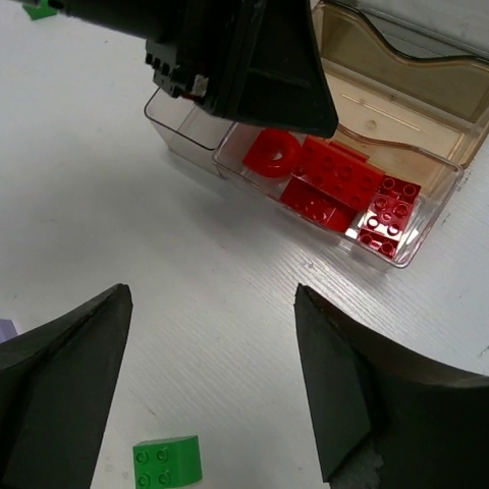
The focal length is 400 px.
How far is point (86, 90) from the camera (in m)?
0.417
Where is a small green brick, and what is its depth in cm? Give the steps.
Location: (169, 463)
Opposite edges: (135, 467), (199, 460)
Apparent span = sqrt((199 - 135)^2 + (467 - 460)^2) = 64 px
True span ≈ 4.9 cm
Depth = focal length * true span / apparent span = 400 * 4.9 / 64 = 30.6 cm
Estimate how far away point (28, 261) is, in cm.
38.1
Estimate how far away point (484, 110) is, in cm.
31.2
